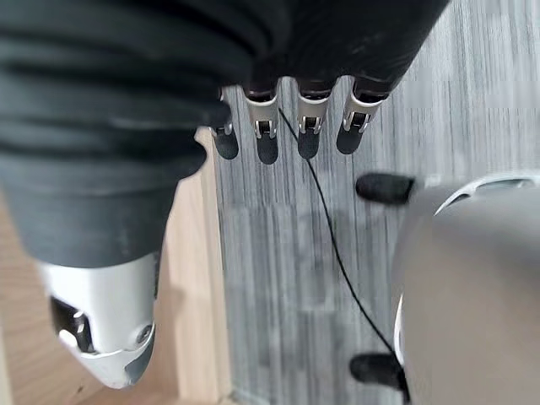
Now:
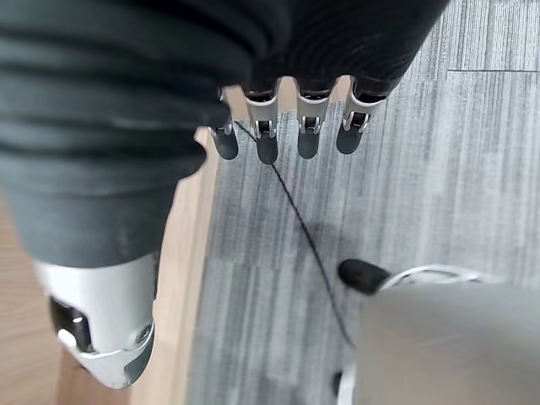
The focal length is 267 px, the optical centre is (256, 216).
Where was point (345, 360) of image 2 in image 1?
[380, 276]
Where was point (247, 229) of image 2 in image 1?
[254, 171]
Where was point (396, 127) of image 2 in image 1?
hidden
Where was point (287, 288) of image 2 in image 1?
[307, 219]
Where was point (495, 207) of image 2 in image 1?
[510, 80]
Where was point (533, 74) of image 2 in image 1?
out of view
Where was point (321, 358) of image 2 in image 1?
[356, 279]
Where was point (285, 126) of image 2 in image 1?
hidden
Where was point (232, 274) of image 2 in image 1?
[249, 220]
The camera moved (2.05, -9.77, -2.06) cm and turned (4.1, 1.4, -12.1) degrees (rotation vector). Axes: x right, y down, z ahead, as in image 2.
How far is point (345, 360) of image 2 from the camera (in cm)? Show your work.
In image 1: (380, 276)
Lens distortion: small
With the camera's turn undone = (380, 276) rotated by (-4.1, -1.4, 12.1) degrees = (357, 320)
Parallax in y = 320 - 360 = -40 px
Pixels from centre = 320 - 216 = 104 px
Depth = (focal length * move down - pixels from centre * move ahead) / parallax = (267 * (-9.77) - 104 * (-2.06)) / (-40) = (-2608.59 - (-214.24)) / (-40) = -2394.35 / (-40) = 59.9 cm
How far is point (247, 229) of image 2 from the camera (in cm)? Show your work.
In image 1: (254, 171)
Lens distortion: small
With the camera's turn undone = (254, 171) rotated by (-4.1, -1.4, 12.1) degrees = (255, 190)
Parallax in y = 190 - 229 = -39 px
Pixels from centre = 190 - 216 = -26 px
Depth = (focal length * move down - pixels from centre * move ahead) / parallax = (267 * (-9.77) - (-26) * (-2.06)) / (-39) = (-2608.59 - 53.56) / (-39) = -2662.15 / (-39) = 68.3 cm
